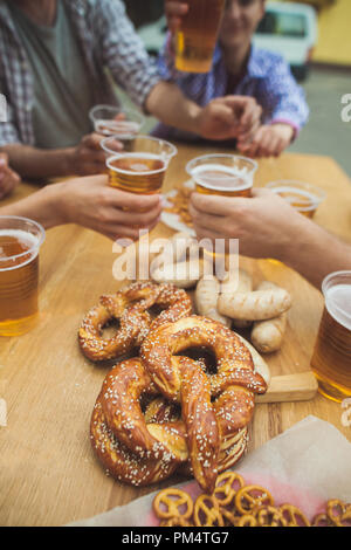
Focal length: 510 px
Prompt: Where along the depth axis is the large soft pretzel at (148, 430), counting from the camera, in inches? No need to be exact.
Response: I'd say 18 in.

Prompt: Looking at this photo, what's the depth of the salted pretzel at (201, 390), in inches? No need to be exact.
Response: I'd estimate 19 in.

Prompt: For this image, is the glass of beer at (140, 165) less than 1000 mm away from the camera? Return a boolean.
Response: true

